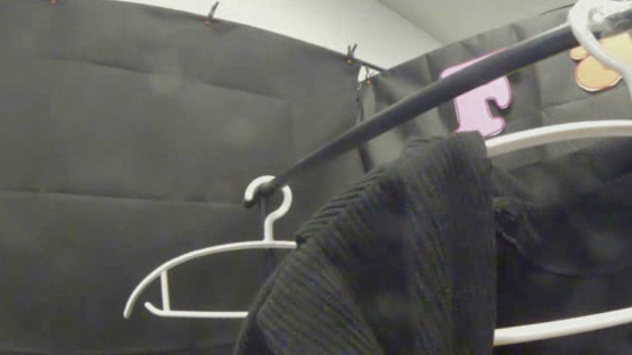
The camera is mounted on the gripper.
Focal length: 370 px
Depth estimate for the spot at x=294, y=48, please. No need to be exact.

1399 mm

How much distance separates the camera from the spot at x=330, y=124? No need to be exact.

1321 mm

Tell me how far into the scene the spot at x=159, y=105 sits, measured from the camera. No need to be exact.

993 mm

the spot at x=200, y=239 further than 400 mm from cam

yes

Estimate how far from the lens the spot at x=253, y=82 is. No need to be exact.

1217 mm

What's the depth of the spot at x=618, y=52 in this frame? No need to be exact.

734 mm

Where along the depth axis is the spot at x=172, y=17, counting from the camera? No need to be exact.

1136 mm

